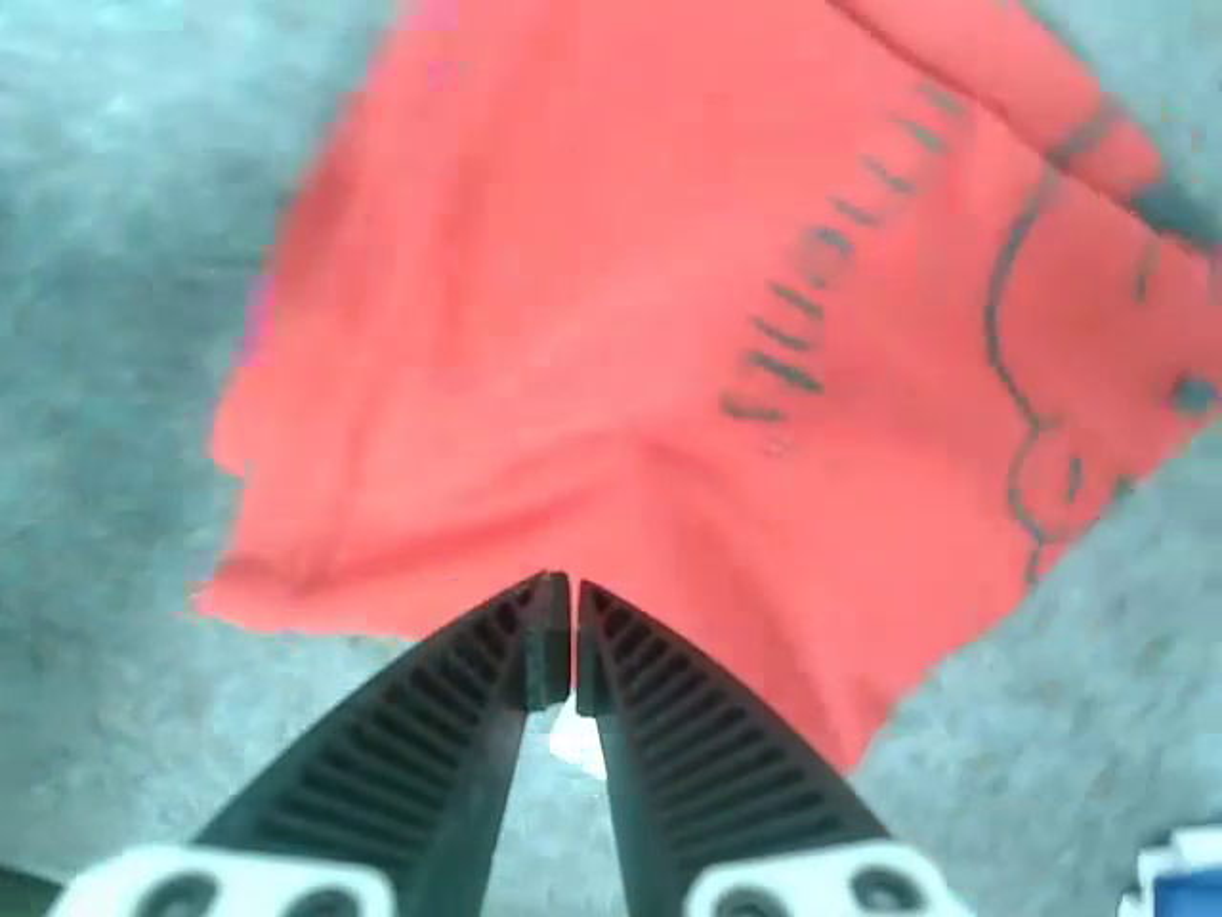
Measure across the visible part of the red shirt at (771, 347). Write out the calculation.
True size ≈ 19.9 cm
Edge pixels: (282, 230), (1177, 445)
Apparent size = sqrt((1177 - 282)^2 + (445 - 230)^2) = 920 px
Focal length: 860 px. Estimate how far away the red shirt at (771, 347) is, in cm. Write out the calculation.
Distance = focal length * true size / apparent size = 860 * 19.9 / 920 = 18.6 cm
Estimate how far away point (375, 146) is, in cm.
17.0
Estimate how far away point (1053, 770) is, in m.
0.234
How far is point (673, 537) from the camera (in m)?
0.201
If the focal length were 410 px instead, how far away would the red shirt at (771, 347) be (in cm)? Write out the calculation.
Distance = focal length * true size / apparent size = 410 * 19.9 / 920 = 8.9 cm
